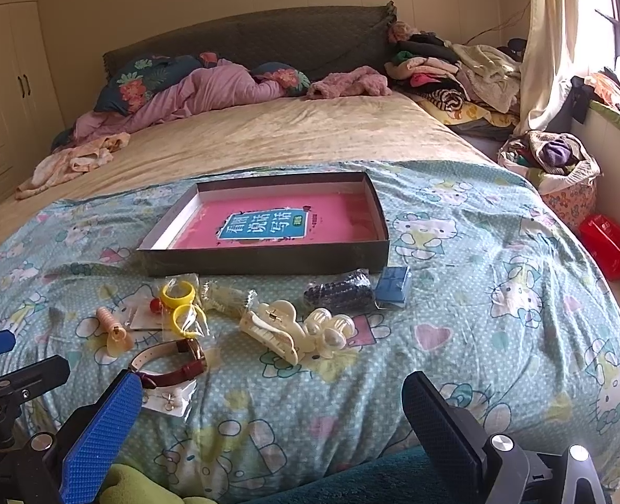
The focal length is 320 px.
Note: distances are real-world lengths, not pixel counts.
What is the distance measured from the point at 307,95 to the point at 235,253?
1.394m

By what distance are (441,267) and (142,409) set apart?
357 millimetres

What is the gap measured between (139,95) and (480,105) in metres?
1.806

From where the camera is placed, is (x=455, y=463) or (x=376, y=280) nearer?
(x=455, y=463)

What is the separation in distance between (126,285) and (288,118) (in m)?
0.954

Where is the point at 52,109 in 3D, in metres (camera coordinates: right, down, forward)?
(-2.293, -1.426, 2.027)

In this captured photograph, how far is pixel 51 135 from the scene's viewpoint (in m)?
2.072

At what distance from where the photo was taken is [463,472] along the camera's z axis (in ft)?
0.209

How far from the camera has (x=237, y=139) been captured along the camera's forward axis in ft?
2.991

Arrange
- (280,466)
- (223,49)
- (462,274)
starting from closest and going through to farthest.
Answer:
1. (280,466)
2. (462,274)
3. (223,49)

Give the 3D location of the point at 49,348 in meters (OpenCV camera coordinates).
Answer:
(-0.319, 0.112, 0.284)

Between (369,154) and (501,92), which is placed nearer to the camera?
(369,154)

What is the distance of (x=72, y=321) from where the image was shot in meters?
0.314

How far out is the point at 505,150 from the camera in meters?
1.391

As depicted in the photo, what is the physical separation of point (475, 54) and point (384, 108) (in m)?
1.019

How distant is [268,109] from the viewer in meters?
1.350

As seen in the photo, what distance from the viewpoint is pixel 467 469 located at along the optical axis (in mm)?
62

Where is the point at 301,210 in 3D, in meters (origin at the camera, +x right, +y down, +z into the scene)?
(-0.012, -0.064, 0.489)

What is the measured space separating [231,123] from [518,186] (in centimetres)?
102.9

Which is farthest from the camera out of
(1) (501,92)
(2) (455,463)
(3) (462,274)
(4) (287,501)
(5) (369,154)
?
(1) (501,92)

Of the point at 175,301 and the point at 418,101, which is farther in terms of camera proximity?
the point at 418,101

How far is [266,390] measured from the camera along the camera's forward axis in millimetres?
252

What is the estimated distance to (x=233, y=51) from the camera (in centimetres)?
183.0
